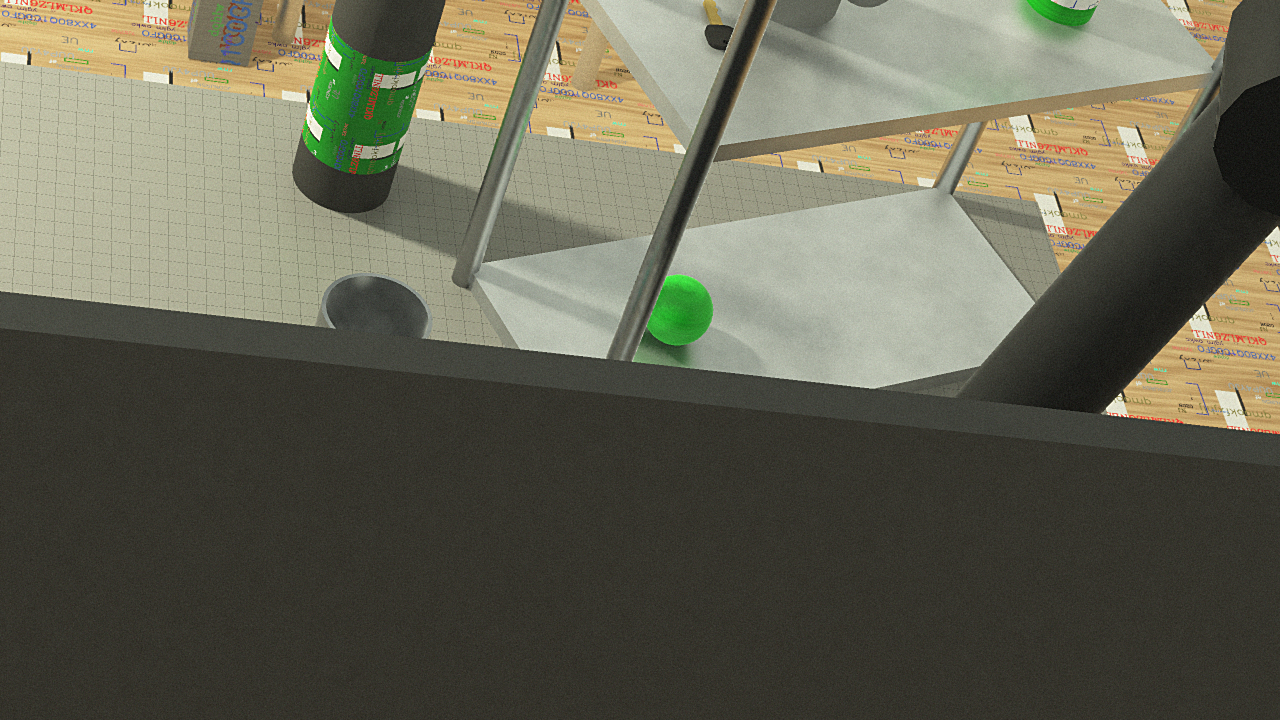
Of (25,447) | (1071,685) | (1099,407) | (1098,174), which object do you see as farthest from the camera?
(1098,174)

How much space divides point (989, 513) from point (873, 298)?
0.936 metres

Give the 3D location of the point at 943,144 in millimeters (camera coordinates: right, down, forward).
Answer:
(397, -282, 3523)

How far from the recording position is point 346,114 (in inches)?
77.42

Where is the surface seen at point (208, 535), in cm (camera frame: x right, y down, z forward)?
(-18.1, 7.4, 113.0)

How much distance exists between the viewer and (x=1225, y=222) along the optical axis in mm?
1530

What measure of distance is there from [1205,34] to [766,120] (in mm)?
2281

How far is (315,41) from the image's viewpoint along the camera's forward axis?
3306 mm

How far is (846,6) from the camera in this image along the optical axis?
6.125 feet

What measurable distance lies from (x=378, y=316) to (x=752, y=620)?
0.717 meters

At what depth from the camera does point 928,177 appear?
3464mm

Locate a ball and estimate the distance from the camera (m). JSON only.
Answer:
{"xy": [681, 311], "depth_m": 1.972}

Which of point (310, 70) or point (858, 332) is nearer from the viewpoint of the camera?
point (858, 332)

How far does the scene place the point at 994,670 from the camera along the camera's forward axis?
1.270 metres

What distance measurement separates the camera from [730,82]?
1.663 meters

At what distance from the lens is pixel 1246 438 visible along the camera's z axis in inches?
46.96

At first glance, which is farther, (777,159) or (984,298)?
(777,159)

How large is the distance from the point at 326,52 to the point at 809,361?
16.87 inches
